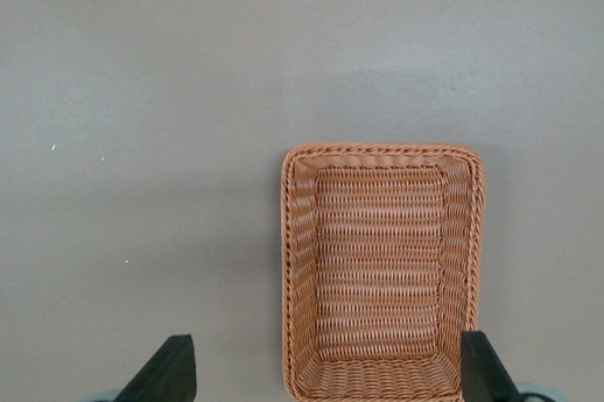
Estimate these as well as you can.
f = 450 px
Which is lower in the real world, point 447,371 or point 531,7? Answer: Point 531,7
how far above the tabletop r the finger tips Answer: 0.439 m
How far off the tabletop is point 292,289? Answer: 0.048 m
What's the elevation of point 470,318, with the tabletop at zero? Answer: 0.052 m
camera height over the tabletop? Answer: 0.594 m
